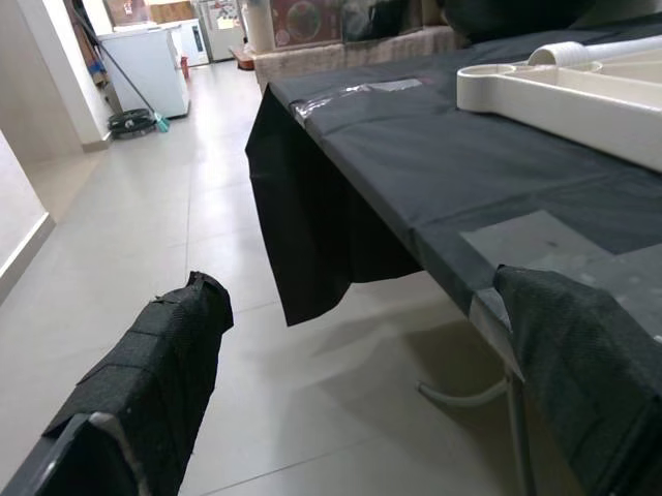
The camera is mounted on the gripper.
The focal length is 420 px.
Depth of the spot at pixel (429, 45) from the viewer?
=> 43.9 in.
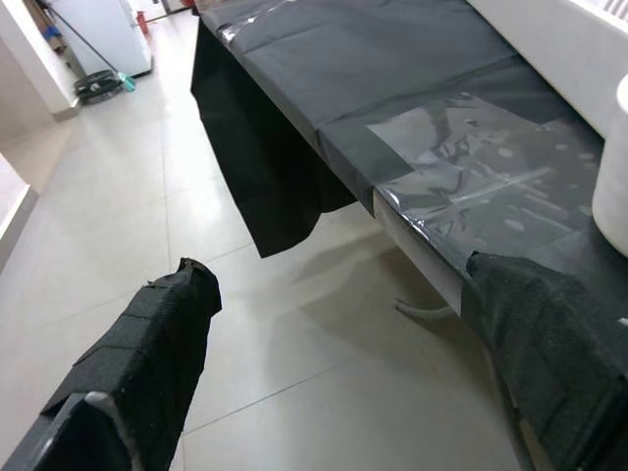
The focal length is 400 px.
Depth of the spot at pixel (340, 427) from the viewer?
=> 31.1 in.
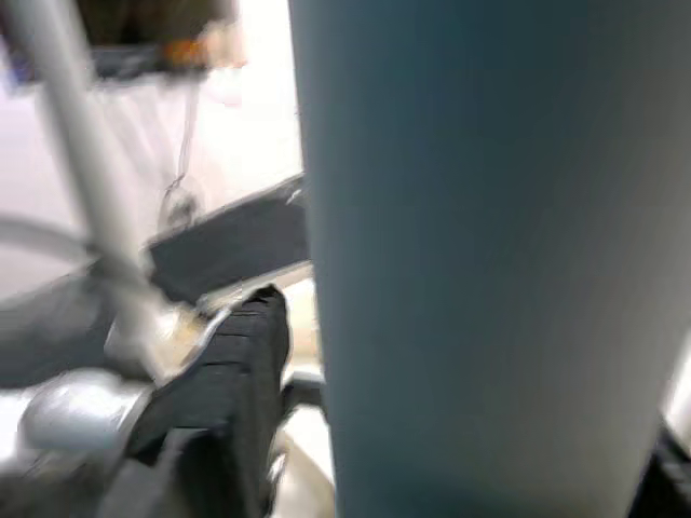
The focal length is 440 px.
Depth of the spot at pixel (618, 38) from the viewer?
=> 1.6 in.
